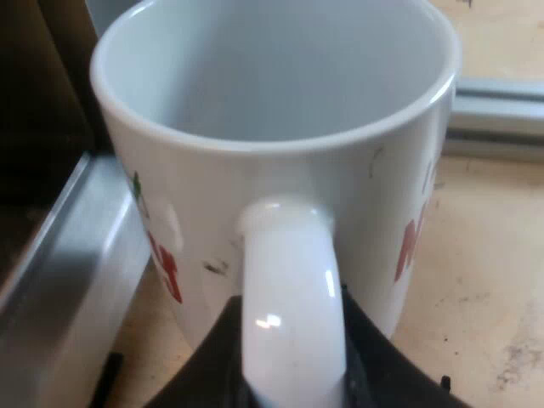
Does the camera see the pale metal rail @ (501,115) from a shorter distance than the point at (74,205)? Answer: no
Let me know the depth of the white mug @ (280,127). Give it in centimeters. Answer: It's 18.6 cm away.
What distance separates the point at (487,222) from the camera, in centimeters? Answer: About 25.6 cm from the camera.
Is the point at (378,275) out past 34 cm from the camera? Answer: no
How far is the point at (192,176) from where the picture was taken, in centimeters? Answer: Its depth is about 10.8 cm.
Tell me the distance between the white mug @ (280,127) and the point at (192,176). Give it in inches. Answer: It's about 3.3 in.
